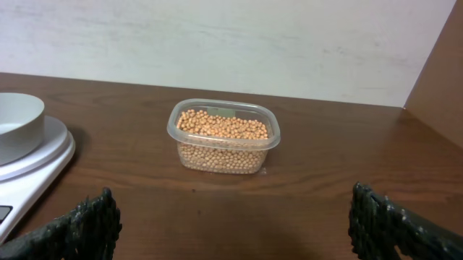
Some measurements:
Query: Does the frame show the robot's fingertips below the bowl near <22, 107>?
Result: Yes.
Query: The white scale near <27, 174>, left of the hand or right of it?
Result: My answer: left.
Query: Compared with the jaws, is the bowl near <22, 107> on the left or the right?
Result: Left.
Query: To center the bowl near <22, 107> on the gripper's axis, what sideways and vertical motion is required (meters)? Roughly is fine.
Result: The in-plane displacement from the gripper axis to the bowl near <22, 107> amounts to 0.28 m to the left and 0.03 m down.
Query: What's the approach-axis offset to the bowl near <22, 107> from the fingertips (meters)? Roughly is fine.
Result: The bowl near <22, 107>: 0.22 m.
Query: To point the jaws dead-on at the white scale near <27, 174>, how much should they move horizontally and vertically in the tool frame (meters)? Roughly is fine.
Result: It's 0.24 m to the left and 0.09 m down.
